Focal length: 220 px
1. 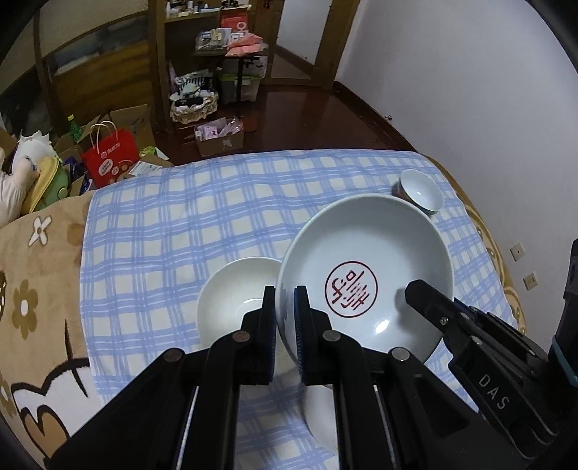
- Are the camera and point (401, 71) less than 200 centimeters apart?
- yes
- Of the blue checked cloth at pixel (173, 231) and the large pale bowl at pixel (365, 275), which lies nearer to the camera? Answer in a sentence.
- In the depth comparison of the blue checked cloth at pixel (173, 231) and the large pale bowl at pixel (365, 275), the closer one is the large pale bowl.
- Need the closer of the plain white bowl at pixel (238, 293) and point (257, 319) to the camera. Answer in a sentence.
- Comparing the plain white bowl at pixel (238, 293) and point (257, 319), the smaller distance from the camera belongs to point (257, 319).
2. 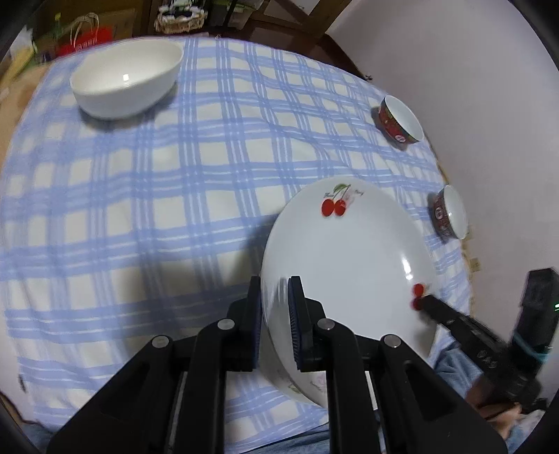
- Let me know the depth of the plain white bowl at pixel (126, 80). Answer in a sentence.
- The estimated depth of the plain white bowl at pixel (126, 80) from the camera is 17.3 centimeters.
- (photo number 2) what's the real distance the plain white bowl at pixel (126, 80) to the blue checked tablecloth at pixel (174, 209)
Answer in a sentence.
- The distance of the plain white bowl at pixel (126, 80) from the blue checked tablecloth at pixel (174, 209) is about 19.6 centimeters.
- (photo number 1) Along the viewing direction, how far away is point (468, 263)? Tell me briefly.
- Point (468, 263) lies at roughly 37.6 centimeters from the camera.
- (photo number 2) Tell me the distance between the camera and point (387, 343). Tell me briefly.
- The range from the camera to point (387, 343) is 6.3 centimeters.
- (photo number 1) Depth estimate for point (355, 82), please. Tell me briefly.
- The distance from the camera to point (355, 82) is 161.6 centimeters.
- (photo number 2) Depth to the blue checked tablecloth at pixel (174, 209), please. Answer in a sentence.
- The z-distance from the camera to the blue checked tablecloth at pixel (174, 209) is 17.6 centimeters.
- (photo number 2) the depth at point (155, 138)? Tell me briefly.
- The camera depth at point (155, 138) is 18.6 centimeters.
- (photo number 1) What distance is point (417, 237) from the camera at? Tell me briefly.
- Looking through the camera, point (417, 237) is about 13.1 centimeters away.
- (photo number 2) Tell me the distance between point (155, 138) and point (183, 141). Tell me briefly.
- The distance of point (155, 138) from point (183, 141) is about 3.2 centimeters.
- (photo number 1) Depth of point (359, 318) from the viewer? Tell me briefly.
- Point (359, 318) lies at roughly 14.8 centimeters from the camera.
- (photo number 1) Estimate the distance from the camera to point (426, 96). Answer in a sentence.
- Seen from the camera, point (426, 96) lies at a depth of 105.2 centimeters.
